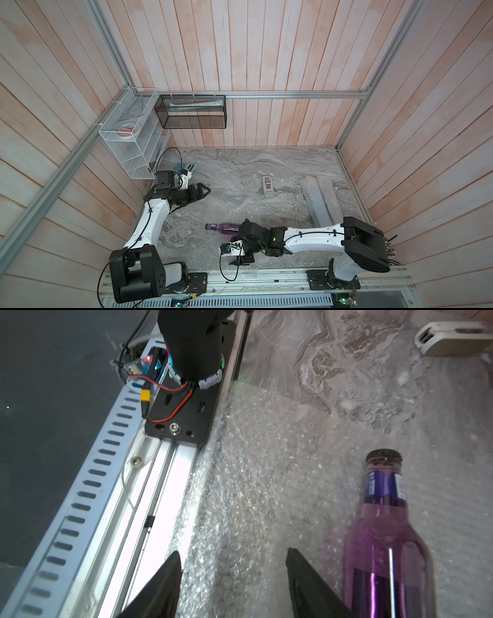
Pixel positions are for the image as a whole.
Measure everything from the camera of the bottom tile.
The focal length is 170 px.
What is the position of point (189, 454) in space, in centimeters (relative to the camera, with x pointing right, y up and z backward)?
(-5.3, 0.7, -19.1)

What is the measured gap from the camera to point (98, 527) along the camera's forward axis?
0.522 ft

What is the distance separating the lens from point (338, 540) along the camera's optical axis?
0.171m

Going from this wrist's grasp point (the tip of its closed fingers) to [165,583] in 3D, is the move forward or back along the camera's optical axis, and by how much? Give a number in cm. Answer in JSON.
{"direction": "back", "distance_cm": 2.3}

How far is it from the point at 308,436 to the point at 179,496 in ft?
0.531

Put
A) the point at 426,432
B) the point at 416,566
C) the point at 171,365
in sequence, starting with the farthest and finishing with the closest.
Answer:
the point at 426,432 → the point at 171,365 → the point at 416,566

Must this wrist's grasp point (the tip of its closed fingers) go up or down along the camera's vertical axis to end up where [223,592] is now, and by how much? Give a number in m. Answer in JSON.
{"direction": "down", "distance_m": 0.056}

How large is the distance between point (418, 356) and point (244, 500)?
361 mm

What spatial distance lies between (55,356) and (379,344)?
1.563 ft

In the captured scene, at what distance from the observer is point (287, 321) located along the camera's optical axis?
0.284 meters

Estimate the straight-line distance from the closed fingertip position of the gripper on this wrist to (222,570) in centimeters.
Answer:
7.4

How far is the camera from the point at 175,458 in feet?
0.619

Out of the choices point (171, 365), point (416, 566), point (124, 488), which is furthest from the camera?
point (171, 365)

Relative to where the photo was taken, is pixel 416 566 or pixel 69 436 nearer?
pixel 416 566

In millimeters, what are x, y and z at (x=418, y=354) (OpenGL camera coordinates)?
(295, 161, -279)

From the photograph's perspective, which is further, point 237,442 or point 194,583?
point 237,442

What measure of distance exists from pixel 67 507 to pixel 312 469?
24.9cm

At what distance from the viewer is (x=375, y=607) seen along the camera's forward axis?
12.7 cm

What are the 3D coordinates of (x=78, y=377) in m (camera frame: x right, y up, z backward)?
(-0.198, 0.099, -0.215)

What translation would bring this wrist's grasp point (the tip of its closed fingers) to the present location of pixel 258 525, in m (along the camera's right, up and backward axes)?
(0.021, -0.008, -0.076)

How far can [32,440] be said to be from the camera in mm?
183

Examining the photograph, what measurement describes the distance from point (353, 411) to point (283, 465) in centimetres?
12.7

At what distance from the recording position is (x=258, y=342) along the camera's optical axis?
0.262 metres

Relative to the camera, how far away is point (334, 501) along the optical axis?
7.27 inches

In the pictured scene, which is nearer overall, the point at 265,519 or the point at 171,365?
the point at 265,519

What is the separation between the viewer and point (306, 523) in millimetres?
174

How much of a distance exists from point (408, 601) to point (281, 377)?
24.2 cm
